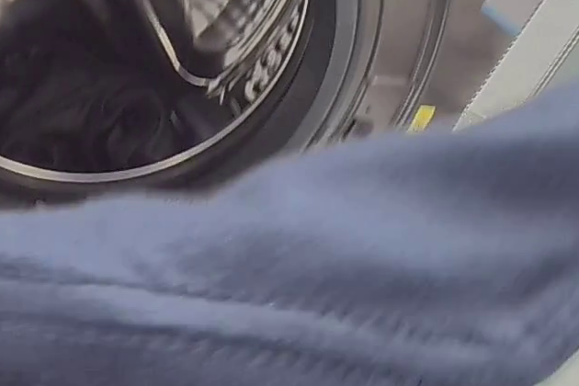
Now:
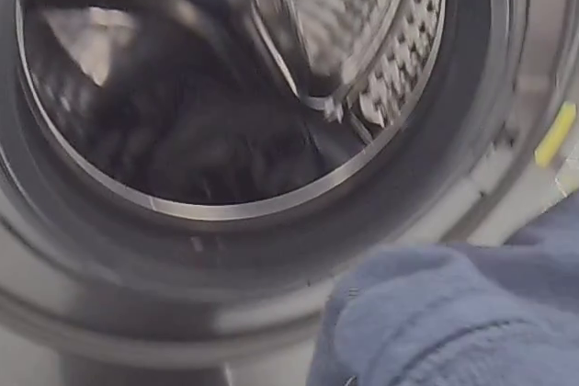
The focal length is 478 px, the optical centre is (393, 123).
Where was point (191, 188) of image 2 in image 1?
[39, 150]
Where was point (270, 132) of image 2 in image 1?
[125, 104]
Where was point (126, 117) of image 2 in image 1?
out of view
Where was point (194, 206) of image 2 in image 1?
[37, 167]
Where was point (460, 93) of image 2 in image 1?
[308, 84]
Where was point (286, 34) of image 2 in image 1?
[171, 10]
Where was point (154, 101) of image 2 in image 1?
[27, 63]
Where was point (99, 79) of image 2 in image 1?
out of view
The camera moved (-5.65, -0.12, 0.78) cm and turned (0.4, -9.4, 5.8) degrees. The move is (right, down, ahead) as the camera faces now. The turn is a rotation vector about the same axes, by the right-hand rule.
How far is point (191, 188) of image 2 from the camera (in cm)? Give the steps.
Same point in image 1: (39, 150)
Lens distortion: too large to triangulate
Estimated depth ≈ 36.4 cm
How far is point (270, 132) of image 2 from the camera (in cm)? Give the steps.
Same point in image 1: (125, 104)
Lens distortion: too large to triangulate
Estimated depth ≈ 39.1 cm
